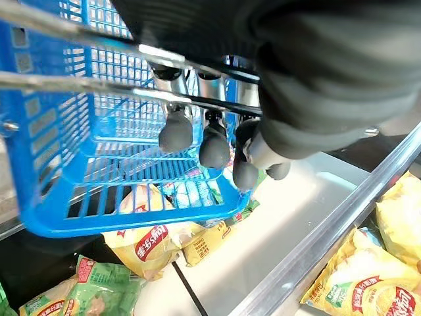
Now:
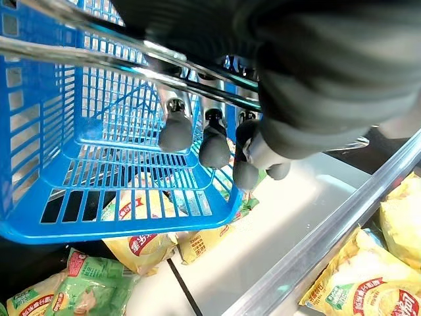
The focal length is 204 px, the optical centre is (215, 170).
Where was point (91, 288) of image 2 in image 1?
[100, 293]
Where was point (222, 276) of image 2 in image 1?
[225, 277]
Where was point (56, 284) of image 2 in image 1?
[66, 291]
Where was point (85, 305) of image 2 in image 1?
[95, 309]
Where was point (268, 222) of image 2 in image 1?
[269, 223]
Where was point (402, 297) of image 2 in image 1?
[398, 294]
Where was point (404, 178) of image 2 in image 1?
[399, 177]
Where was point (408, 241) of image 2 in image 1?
[404, 239]
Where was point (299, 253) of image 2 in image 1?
[298, 256]
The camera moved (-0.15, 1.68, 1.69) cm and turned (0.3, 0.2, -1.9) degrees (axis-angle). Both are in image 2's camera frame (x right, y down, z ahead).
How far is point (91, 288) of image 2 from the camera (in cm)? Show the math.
Match in image 1: (100, 293)
Lens distortion: small
Without the rotation = (100, 293) rotated by (-0.3, -0.2, 1.9) degrees = (95, 291)
Parallax in x = 95 - 91 = 4 px, too small to triangulate
Depth ≈ 48.8 cm
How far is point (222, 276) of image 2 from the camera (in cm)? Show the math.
Match in image 1: (225, 277)
Lens distortion: small
Without the rotation = (225, 277) rotated by (-0.3, -0.2, 1.9) degrees = (221, 279)
Parallax in y = 279 - 276 = 3 px, too small to triangulate
Depth ≈ 60.2 cm
